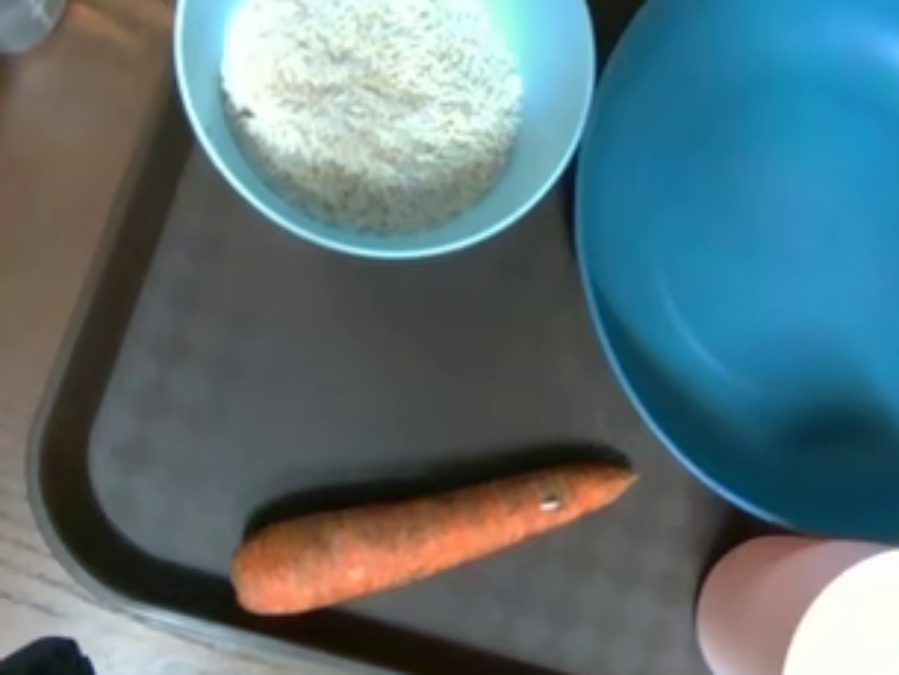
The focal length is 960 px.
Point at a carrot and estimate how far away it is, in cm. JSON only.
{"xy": [322, 558], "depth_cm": 28.2}
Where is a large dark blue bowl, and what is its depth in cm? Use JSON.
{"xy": [859, 190], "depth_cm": 35.0}
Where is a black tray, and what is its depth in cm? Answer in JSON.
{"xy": [290, 372], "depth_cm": 30.9}
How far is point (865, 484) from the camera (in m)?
0.323
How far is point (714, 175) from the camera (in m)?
0.339
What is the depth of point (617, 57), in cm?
28.5
